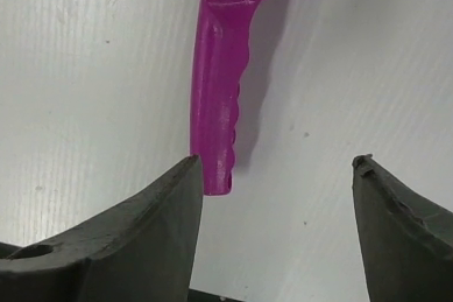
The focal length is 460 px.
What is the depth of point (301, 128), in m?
0.244
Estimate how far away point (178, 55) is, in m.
0.225
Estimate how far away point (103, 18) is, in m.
0.217
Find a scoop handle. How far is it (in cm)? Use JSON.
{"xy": [221, 37], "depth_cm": 18.5}
